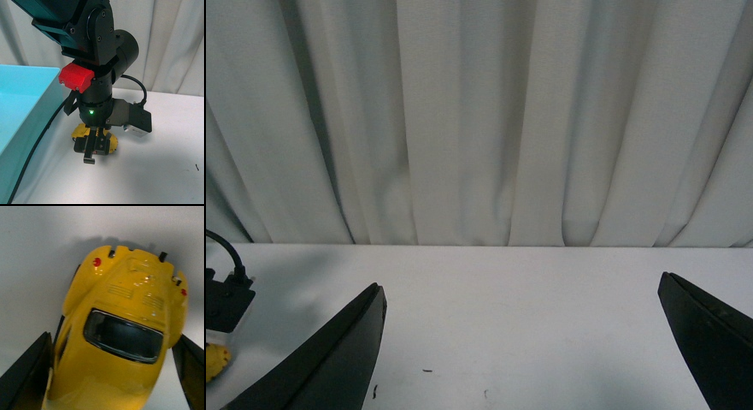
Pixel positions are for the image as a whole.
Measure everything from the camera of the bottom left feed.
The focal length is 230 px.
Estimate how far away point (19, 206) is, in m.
0.095
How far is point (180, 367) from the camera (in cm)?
8.9
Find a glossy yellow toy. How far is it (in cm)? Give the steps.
Pixel: (125, 334)
Endpoints: (61, 326), (169, 347)
Span in pixels = √((169 − 61)² + (347 − 326)²) = 110 px
True span ≈ 3.9 cm
Depth = focal length × true span ÷ span in pixels = 230 × 3.9 ÷ 110 = 8.2 cm
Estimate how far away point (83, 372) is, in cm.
7.7
